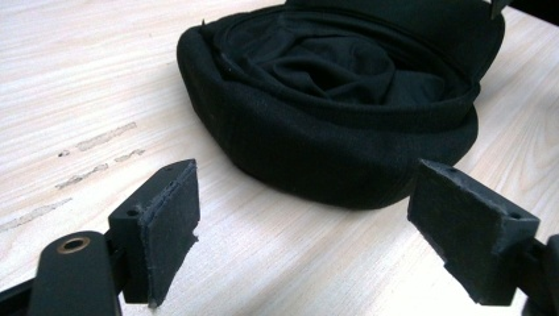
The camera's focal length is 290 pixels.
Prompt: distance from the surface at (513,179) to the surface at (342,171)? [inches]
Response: 6.7 inches

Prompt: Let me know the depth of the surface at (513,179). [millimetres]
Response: 229 millimetres

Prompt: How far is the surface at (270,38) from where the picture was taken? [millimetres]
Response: 246 millimetres

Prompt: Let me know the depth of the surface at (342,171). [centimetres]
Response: 15.7 centimetres

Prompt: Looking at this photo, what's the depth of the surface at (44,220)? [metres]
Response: 0.153 metres

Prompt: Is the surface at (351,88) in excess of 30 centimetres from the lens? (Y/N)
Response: N

